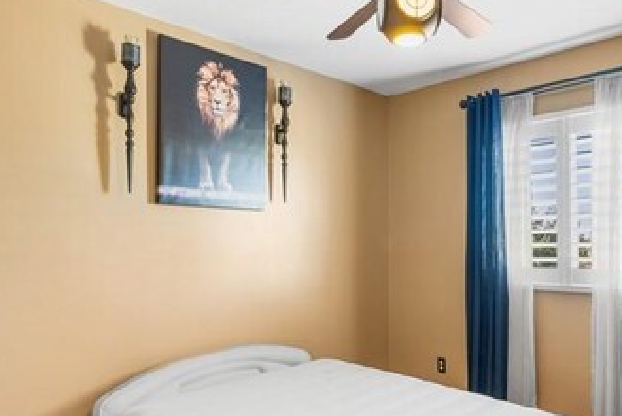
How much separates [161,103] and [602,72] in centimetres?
263

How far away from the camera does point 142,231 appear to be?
3.14m

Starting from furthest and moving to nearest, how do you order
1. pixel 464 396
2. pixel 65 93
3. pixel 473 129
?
1. pixel 473 129
2. pixel 65 93
3. pixel 464 396

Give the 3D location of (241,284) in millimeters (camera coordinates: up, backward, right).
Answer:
(-507, -3545, -437)

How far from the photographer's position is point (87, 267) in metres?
2.94

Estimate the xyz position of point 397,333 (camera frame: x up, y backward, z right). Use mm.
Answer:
(-1059, -4409, 738)

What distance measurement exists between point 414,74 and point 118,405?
9.73 ft

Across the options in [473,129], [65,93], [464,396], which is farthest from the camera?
[473,129]

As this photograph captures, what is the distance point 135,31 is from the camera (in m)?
3.20

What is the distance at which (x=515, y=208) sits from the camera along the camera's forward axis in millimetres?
3633

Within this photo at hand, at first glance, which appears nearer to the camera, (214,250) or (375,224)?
(214,250)

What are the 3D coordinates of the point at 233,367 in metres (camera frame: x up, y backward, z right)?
(-0.93, -3.14, -0.44)

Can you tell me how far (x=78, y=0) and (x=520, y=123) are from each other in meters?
2.73

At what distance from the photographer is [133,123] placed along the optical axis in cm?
310

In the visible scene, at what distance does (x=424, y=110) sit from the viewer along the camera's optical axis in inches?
172

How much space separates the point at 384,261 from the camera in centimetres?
452

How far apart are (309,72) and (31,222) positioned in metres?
2.12

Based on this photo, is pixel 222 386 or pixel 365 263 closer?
pixel 222 386

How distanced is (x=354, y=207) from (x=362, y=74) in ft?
3.26

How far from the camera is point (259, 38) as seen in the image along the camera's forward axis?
3499 mm

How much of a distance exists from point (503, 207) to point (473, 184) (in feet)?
0.90

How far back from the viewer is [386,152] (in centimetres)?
461

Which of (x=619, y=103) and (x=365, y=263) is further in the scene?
(x=365, y=263)
